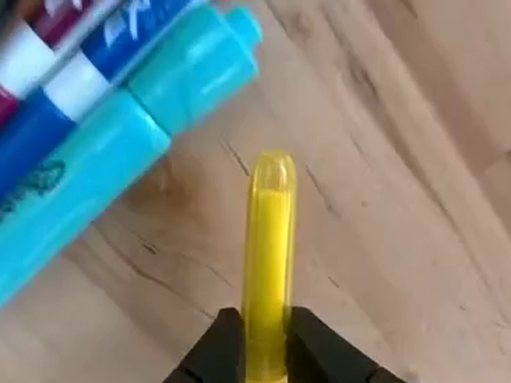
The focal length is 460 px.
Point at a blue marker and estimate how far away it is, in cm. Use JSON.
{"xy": [127, 34], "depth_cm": 9.5}
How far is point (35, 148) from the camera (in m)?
0.101
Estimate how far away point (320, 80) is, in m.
0.112
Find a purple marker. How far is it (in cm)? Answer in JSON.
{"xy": [41, 44], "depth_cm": 9.6}
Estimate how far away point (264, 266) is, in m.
0.100
